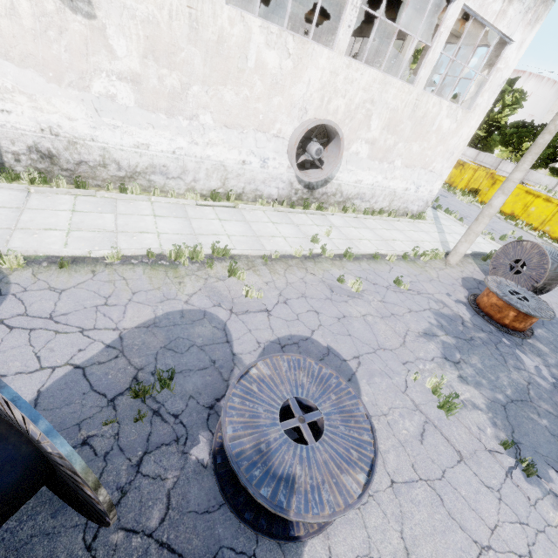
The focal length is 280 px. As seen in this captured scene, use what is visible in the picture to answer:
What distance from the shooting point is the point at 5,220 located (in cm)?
646

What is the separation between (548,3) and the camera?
1106cm

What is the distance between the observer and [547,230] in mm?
22062

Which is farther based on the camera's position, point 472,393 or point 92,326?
point 472,393

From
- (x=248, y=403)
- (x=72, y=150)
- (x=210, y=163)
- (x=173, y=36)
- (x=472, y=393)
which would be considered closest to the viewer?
(x=248, y=403)

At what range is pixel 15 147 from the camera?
24.6 ft

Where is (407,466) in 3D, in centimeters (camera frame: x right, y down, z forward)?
(205, 300, 445)

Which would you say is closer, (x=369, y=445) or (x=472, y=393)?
(x=369, y=445)

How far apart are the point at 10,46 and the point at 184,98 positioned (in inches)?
151

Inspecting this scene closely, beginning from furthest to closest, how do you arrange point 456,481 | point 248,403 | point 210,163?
point 210,163 → point 456,481 → point 248,403

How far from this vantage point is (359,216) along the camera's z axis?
44.1ft

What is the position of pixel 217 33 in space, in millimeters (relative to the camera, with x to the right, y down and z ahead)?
(-1688, -6742, 7664)

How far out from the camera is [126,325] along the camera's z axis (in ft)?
16.7

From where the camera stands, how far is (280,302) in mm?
6832

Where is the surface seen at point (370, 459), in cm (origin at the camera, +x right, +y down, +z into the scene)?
(115, 227, 349)

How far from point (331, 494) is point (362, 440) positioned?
0.82m

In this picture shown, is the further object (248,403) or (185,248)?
(185,248)

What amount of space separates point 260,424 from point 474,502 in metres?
3.73

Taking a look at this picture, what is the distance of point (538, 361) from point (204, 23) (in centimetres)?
1305

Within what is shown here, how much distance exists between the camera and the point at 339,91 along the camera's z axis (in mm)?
9961

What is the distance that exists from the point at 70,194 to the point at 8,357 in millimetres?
5706

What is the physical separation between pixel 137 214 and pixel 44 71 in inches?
151

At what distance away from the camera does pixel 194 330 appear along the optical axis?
543 cm
